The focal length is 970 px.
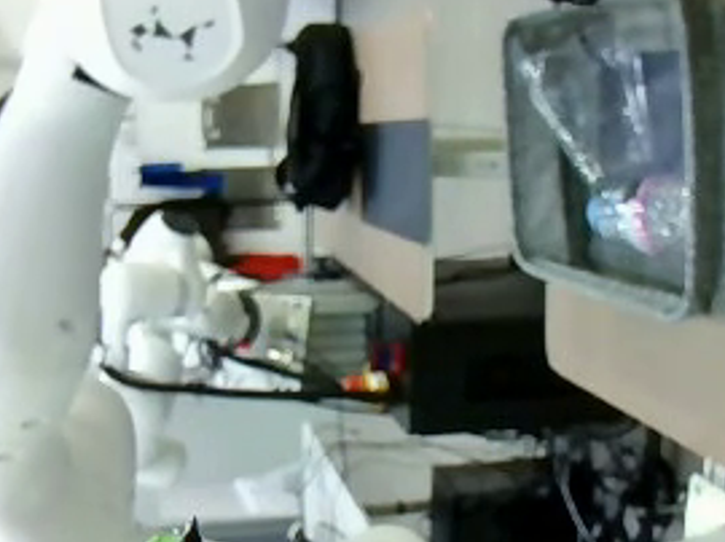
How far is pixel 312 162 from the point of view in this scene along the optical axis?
7.332ft

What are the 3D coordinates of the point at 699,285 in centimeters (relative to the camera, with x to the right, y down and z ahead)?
(21.0, 0.9, 59.4)

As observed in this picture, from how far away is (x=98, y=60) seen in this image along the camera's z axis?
364 mm

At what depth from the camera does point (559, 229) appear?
851 millimetres

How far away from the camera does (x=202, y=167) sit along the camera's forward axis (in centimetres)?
549.3

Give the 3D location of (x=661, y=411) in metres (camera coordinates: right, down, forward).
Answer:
(0.241, 0.114, 0.766)

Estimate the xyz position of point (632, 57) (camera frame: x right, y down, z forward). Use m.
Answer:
(0.219, -0.175, 0.772)

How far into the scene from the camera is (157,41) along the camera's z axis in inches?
13.99

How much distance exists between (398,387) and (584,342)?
3.753 feet

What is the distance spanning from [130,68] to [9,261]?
0.138 metres

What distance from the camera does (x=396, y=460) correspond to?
3192 mm

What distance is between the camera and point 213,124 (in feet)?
18.009

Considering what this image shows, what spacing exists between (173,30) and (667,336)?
0.528 metres

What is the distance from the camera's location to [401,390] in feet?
6.649

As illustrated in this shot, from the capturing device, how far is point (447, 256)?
6.439 feet
